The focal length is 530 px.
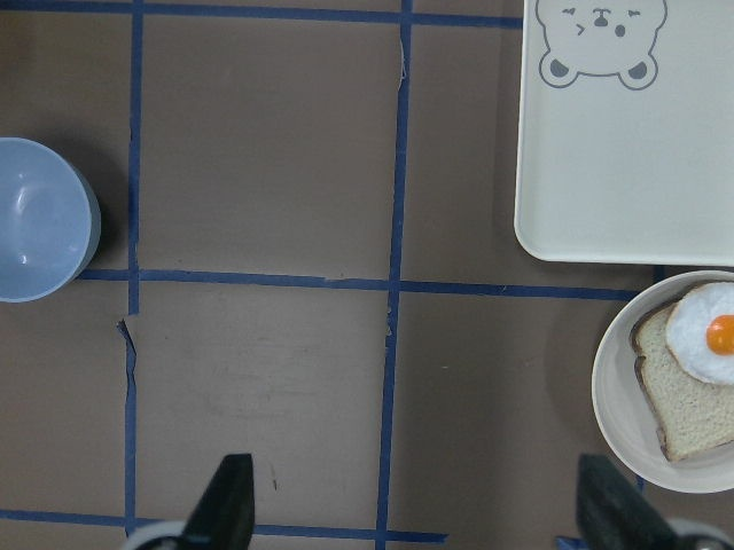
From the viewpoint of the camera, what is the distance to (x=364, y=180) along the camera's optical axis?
0.486 metres

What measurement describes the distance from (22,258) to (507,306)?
17.72 inches

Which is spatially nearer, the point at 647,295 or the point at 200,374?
the point at 647,295

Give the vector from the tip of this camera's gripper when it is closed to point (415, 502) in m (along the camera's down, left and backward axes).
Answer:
(0.157, -0.031, -0.345)

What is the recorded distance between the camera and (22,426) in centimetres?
50.6

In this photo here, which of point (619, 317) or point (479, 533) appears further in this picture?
point (479, 533)

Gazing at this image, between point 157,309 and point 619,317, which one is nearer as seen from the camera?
point 619,317

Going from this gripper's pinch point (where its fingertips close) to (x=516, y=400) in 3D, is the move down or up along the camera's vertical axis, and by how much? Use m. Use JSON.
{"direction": "down", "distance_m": 0.058}

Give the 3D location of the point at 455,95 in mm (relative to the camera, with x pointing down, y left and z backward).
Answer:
(-164, -77, -480)

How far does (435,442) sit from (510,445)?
0.233 feet

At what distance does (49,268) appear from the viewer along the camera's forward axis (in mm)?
490

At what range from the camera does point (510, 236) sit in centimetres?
48.7

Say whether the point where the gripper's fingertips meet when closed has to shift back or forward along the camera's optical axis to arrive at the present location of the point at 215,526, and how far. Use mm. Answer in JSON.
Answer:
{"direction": "back", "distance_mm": 48}

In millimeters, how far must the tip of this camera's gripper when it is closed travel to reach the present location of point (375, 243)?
341

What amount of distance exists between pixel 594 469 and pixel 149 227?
1.484ft

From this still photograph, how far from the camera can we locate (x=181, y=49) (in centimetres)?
48.1

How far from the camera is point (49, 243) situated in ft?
1.608

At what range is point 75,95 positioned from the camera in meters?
0.485

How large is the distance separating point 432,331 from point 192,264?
232 millimetres

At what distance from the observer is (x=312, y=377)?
1.637 ft

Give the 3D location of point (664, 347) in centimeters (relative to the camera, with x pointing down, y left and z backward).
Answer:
(6.3, -26.1, -47.0)

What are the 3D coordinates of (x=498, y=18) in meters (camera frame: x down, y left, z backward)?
(-0.231, -0.115, -0.475)

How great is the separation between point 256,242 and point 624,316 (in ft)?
1.104

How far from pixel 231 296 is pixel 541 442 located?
322 mm

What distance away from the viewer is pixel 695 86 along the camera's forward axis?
47.3 cm
